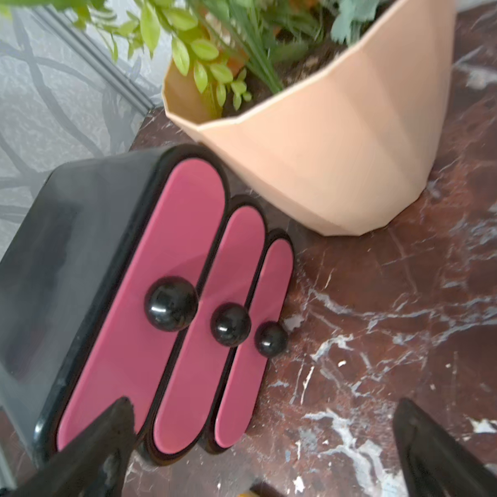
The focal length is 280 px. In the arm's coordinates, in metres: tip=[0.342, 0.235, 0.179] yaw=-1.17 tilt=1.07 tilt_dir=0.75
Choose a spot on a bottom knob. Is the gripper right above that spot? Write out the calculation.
Bottom knob: pixel (270, 338)
Spot straight below the gripper: (373, 414)
Error right in the picture ≈ -0.066 m
Error up in the picture ≈ 0.053 m
Picture right, in the arm's axes = (cos(yaw), sin(yaw)) = (cos(-1.17), sin(-1.17)) = (0.390, -0.921)
Picture up, in the arm's axes = (-sin(yaw), cos(yaw)) = (0.921, 0.390)
Move = error right · picture right + error up · picture up = -0.066 · (0.390, -0.921) + 0.053 · (0.921, 0.390) = (0.023, 0.081) m
Goal = tip + move = (0.342, 0.235) + (0.023, 0.081) = (0.365, 0.316) m
Distance to move = √(0.023² + 0.081²) = 0.084 m
Lined up (within 0.02 m)? 0.084 ≥ 0.02, so no
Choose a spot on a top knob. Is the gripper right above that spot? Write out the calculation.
Top knob: pixel (171, 305)
Spot straight below the gripper: (373, 414)
Error right in the picture ≈ -0.065 m
Error up in the picture ≈ 0.048 m
Picture right, in the arm's axes = (cos(yaw), sin(yaw)) = (cos(-1.17), sin(-1.17)) = (0.390, -0.921)
Picture up, in the arm's axes = (-sin(yaw), cos(yaw)) = (0.921, 0.390)
Move = error right · picture right + error up · picture up = -0.065 · (0.390, -0.921) + 0.048 · (0.921, 0.390) = (0.019, 0.079) m
Goal = tip + move = (0.342, 0.235) + (0.019, 0.079) = (0.361, 0.314) m
Distance to move = √(0.019² + 0.079²) = 0.081 m
Lined up (within 0.02 m)? 0.081 ≥ 0.02, so no
